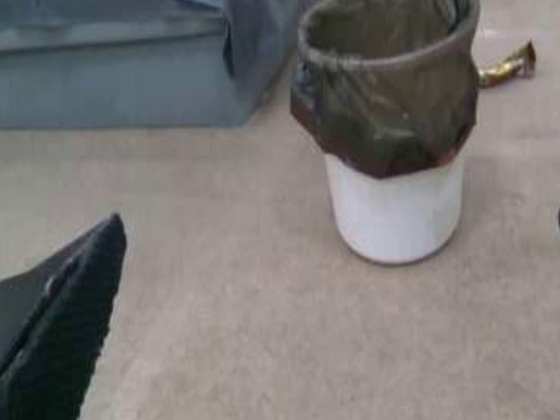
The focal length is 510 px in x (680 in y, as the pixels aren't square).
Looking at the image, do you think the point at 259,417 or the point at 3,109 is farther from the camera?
the point at 3,109

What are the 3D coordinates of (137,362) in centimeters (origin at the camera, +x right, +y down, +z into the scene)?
(-18.6, 15.0, 67.7)

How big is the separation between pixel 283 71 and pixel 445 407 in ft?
2.84

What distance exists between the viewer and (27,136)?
1.29 metres

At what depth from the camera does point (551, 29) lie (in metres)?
1.16

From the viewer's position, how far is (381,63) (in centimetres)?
58.6

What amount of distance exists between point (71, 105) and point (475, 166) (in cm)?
93.7

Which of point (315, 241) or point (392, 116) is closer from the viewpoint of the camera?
point (392, 116)

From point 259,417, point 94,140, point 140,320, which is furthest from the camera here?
point 94,140

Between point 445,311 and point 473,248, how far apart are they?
0.370 ft

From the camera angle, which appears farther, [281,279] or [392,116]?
[281,279]

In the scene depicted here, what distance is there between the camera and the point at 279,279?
0.76m

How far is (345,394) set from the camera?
59.6cm

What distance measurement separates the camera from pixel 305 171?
93.8 centimetres

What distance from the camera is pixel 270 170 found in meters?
0.96

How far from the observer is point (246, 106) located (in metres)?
1.11

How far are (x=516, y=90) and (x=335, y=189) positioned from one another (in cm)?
50.6

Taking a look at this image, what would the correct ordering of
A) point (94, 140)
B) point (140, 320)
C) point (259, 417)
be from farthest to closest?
point (94, 140), point (140, 320), point (259, 417)

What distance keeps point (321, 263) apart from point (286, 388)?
0.19 meters

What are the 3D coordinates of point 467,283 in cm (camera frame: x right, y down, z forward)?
(24.7, 7.4, 67.0)

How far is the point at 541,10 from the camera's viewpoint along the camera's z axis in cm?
124.8

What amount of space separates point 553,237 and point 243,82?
24.83 inches

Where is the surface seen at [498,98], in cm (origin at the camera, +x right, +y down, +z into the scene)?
(43.4, -16.5, 99.9)
